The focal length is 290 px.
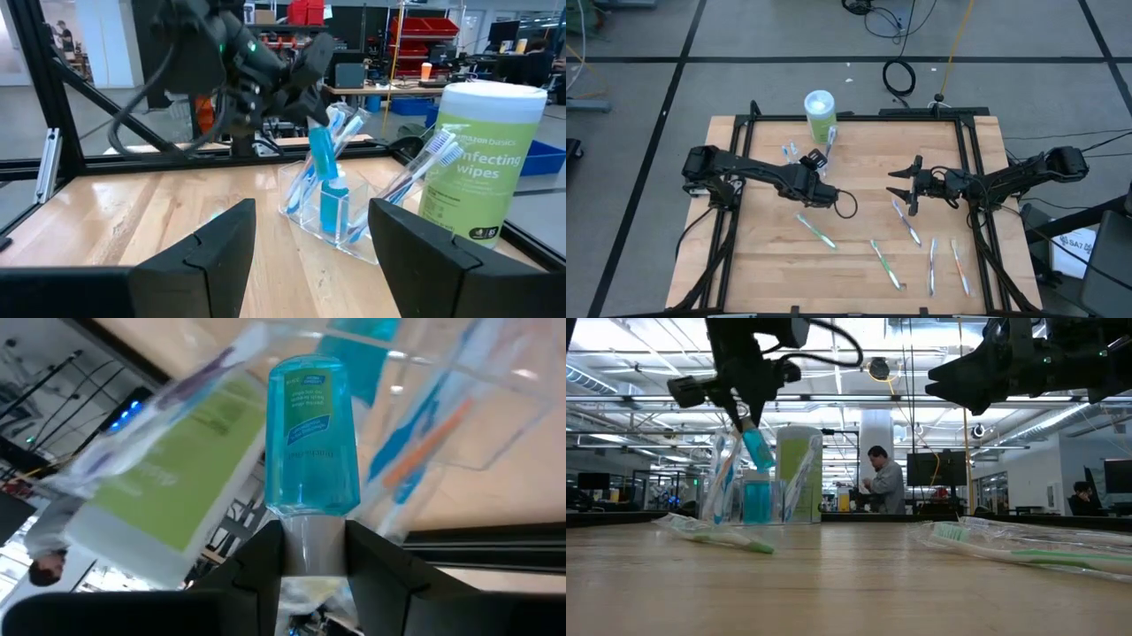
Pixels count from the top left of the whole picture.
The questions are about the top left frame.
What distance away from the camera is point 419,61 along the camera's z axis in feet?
14.008

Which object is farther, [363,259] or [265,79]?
[363,259]

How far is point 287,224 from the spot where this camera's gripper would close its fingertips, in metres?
0.349

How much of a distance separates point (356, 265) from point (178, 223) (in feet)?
0.900

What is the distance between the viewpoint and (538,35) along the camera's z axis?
14.609 ft

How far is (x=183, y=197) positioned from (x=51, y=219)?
0.675 ft

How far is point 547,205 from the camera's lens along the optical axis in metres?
2.101

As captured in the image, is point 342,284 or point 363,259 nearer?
point 342,284

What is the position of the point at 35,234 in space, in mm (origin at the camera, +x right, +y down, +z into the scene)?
(-370, 110, 421)

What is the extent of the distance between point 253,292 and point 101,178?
459 mm

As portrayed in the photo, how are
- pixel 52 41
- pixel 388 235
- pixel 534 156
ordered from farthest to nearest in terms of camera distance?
pixel 534 156, pixel 52 41, pixel 388 235

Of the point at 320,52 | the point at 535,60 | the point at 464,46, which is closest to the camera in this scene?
the point at 320,52

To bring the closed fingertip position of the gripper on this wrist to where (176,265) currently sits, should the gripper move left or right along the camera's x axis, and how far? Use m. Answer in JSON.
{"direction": "left", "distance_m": 0.033}

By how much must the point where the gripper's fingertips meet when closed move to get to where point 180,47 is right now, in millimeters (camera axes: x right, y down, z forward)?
(-94, -110, 121)

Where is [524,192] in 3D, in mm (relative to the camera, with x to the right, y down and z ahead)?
(1946, 257, 2286)

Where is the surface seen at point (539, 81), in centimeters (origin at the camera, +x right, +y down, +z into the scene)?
(384.2, -120.3, 426.4)

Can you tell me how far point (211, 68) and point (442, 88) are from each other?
256.0 centimetres

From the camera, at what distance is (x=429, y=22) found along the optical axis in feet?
14.550

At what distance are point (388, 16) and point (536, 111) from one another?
189.64 inches

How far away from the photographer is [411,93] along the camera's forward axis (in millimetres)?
2290

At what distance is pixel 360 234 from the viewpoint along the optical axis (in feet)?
1.307

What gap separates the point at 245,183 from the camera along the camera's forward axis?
0.577 m

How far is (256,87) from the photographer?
312 millimetres

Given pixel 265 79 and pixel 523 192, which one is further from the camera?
pixel 523 192

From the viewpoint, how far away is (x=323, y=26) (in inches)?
82.00

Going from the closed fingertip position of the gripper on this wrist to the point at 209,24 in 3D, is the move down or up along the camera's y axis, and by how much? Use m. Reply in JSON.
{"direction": "up", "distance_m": 0.131}

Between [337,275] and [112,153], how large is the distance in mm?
636
